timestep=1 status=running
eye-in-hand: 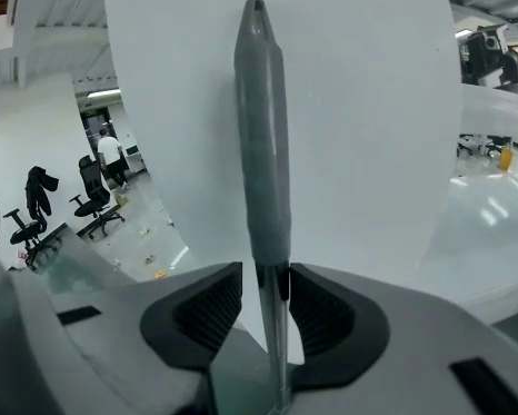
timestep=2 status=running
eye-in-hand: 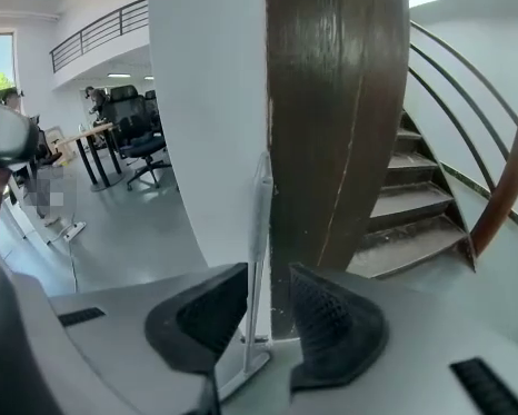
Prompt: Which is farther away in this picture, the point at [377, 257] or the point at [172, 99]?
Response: point at [377, 257]

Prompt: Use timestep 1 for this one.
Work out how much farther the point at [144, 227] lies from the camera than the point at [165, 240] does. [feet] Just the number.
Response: 1.0

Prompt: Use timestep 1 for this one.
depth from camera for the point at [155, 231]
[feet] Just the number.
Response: 6.4

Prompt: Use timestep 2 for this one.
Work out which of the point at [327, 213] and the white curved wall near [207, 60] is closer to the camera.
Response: white curved wall near [207, 60]

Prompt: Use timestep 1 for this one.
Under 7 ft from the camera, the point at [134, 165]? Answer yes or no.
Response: no

